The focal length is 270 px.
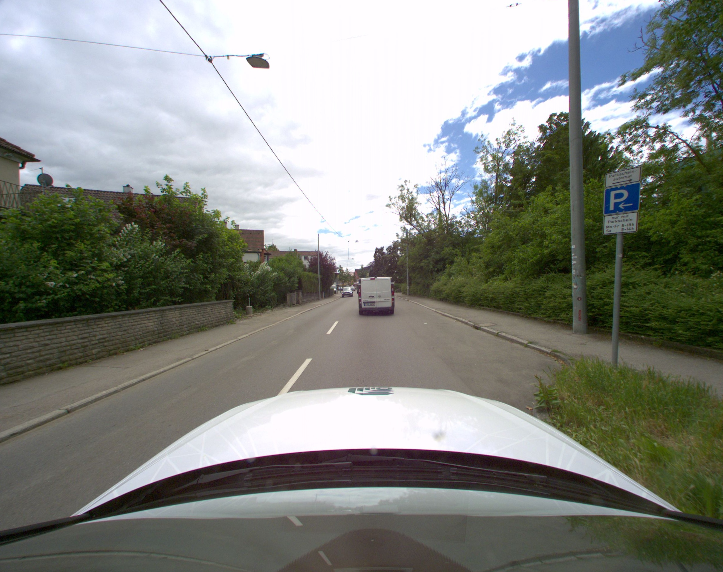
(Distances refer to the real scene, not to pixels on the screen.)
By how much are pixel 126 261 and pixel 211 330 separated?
346 cm

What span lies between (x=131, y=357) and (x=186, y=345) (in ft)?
4.80

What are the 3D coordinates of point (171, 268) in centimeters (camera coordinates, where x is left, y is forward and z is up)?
(667, 923, 53)

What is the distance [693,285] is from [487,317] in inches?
233

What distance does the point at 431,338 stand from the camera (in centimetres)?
784

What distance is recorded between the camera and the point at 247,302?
18879 millimetres

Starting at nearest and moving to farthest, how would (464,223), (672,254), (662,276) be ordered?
(662,276), (672,254), (464,223)

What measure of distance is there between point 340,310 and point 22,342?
13.5 m

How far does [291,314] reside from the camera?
16544 millimetres

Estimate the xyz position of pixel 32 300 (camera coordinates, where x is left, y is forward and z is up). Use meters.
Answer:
(6.94, 5.62, -0.33)

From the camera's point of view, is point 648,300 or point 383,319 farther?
point 383,319

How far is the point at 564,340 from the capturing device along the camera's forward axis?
6695 mm

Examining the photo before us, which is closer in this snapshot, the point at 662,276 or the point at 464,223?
the point at 662,276

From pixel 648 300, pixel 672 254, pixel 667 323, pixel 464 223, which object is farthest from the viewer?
pixel 464 223

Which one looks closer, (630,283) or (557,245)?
(630,283)

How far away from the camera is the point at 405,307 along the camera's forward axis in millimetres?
18506

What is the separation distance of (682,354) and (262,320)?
14071 millimetres

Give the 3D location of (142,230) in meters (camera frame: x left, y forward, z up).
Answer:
(7.98, 9.64, 1.90)

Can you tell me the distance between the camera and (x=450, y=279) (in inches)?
766

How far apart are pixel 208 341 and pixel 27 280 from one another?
4.01 m

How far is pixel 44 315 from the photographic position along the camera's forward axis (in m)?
5.91

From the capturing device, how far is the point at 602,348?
5.73 metres

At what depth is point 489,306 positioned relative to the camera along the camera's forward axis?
13687 millimetres
